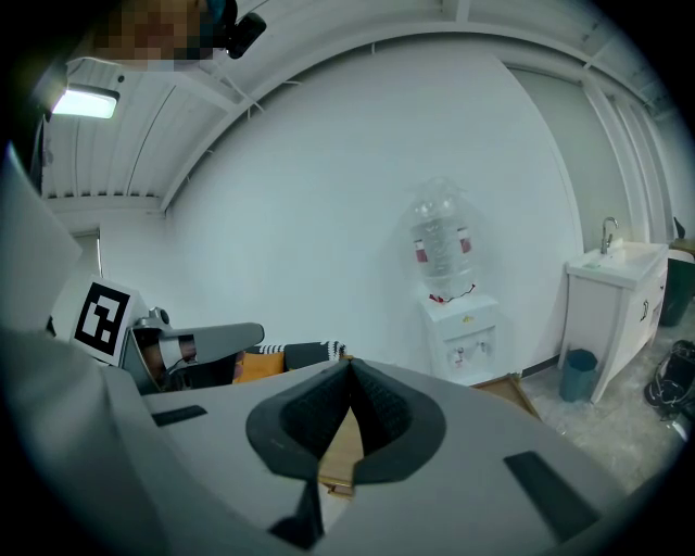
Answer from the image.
i need the depth for point (262, 165) Looks like 1.050 metres.
Which has the larger distance to the camera, point (399, 332) or point (206, 306)? Point (206, 306) is further.
Checking: how far is point (434, 137) from my camera right now? 0.706 metres or so.
how far between point (393, 307) and point (226, 290) About 1.533 metres apart.
What's the distance from my viewpoint to point (301, 278)? Maybe 1.112 metres.
Figure out whether point (226, 290) or point (393, 307) is nearer the camera. I'd say point (393, 307).
